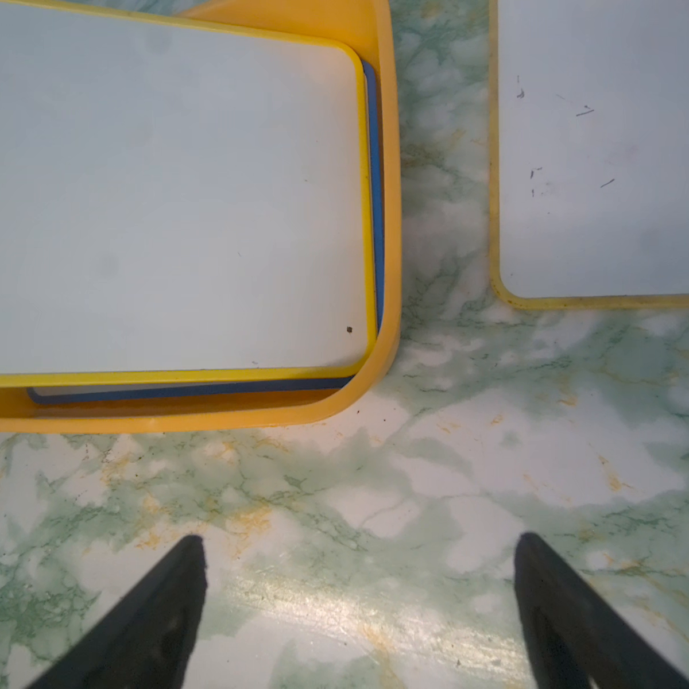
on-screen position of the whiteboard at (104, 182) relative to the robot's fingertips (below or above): above
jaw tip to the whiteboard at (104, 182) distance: 191 millimeters
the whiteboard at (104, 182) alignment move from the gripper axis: left by 118 millimeters, up by 68 millimeters
